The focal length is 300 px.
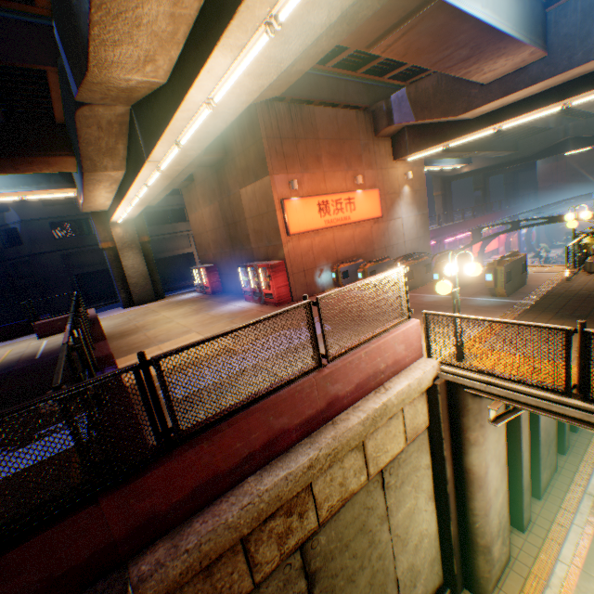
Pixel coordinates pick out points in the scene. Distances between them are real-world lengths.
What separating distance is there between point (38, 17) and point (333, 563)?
15.2m

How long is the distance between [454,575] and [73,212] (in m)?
36.3

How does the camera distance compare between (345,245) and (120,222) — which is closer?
(345,245)

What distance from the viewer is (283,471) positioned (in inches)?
164

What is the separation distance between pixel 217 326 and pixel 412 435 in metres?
8.75

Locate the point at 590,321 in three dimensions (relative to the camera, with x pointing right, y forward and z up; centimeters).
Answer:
(681, 688, -57)

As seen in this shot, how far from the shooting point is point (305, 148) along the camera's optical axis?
14062 millimetres

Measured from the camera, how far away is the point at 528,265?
12656 millimetres

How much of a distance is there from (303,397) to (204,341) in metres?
1.89

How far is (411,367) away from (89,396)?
5.59 meters

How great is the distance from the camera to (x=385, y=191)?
57.9ft

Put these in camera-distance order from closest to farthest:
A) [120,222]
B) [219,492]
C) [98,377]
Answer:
[98,377] < [219,492] < [120,222]

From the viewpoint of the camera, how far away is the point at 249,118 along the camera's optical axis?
1305cm

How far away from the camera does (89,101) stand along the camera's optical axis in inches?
316

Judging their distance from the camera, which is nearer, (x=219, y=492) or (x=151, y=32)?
(x=219, y=492)

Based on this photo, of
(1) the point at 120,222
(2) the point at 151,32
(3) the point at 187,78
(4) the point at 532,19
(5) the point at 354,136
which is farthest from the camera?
(1) the point at 120,222

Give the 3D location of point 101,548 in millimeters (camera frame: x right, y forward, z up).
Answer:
(-2093, 3182, -2699)

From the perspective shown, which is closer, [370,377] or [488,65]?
[370,377]

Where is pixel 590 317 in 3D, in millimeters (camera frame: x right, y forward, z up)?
(6981, 7059, -496)

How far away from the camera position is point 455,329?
584cm

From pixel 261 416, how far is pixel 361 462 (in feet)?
7.68

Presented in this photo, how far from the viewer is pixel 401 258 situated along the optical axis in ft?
49.3

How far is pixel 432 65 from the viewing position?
384 inches
